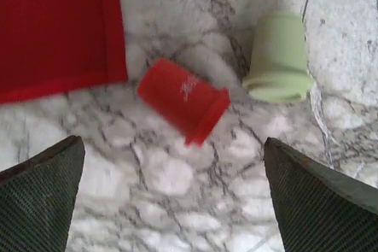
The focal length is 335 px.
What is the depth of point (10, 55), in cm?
17.6
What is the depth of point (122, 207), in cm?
18.9
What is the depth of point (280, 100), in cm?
19.4
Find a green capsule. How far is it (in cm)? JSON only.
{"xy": [277, 58], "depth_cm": 16.9}
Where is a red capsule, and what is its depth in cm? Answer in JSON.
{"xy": [184, 99], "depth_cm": 16.5}
